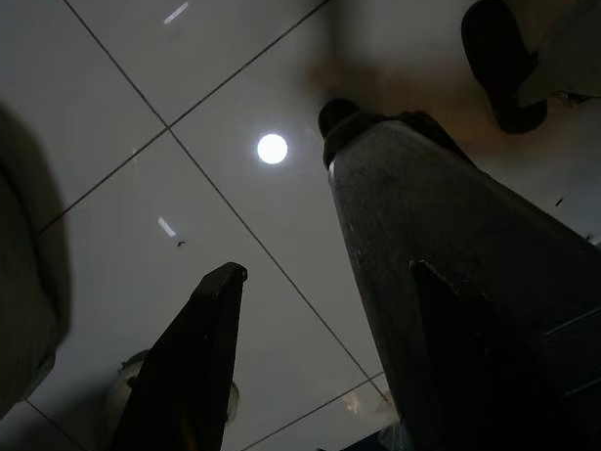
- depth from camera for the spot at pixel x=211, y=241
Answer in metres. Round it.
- 0.66 m
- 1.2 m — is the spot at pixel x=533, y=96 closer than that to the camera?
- Yes
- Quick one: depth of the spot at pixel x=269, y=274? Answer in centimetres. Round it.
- 69 cm
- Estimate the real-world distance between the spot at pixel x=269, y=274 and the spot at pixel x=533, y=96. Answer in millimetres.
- 498 mm
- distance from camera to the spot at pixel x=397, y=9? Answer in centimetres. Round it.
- 53 cm
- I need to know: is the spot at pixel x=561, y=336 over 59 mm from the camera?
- Yes
